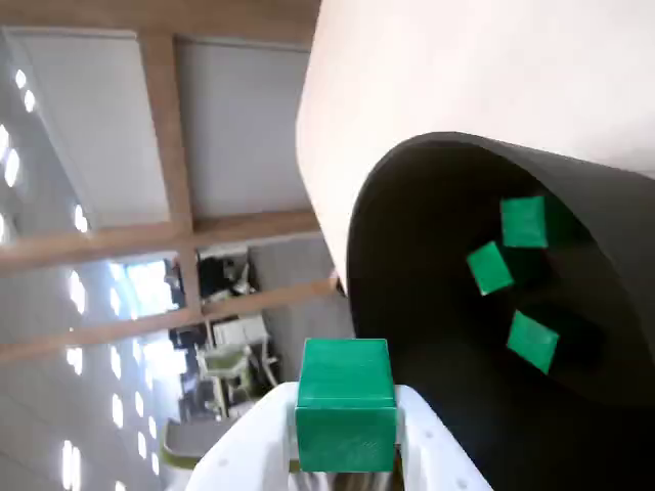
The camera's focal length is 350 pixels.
### Need depth of point <548, 420> from the camera. Answer in mm. Roughly is fine.
About 164 millimetres.

### How much distance separates the camera from point <449, 232>? Answer in mm. Roughly is fine.
About 190 millimetres.

### Looking at this photo, what's the depth of point <599, 302>? Answer in mm. Roughly is fine.
About 154 millimetres.

### How much is the distance from point <535, 283> to point <581, 392>? Answer in mm. Roughly is fine.
About 54 millimetres.

### Based on this photo, what's the distance between point <530, 409> and point <548, 420>? Answer in mm. Roughly is fine.
About 9 millimetres.

### how far point <449, 232> from point <599, 302>
Answer in mm. Roughly is fine.
About 70 millimetres.

